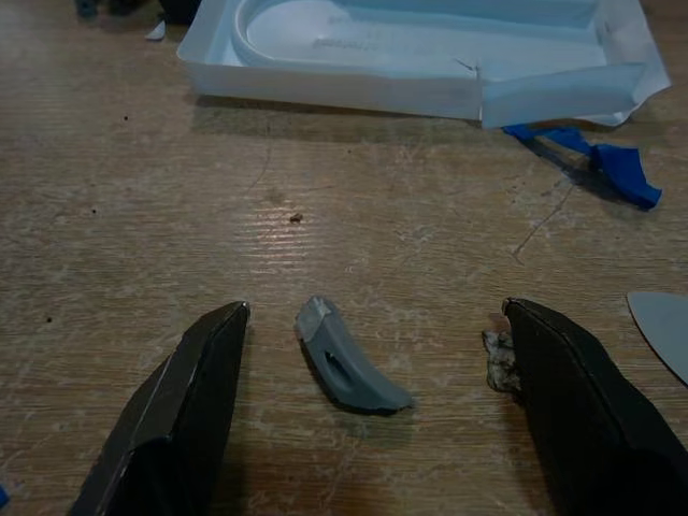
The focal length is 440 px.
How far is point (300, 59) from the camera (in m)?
0.163
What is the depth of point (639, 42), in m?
0.166
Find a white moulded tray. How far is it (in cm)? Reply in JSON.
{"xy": [430, 63], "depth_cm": 16.5}
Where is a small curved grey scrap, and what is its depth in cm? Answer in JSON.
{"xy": [346, 364], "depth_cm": 9.5}
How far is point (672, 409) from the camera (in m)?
0.099
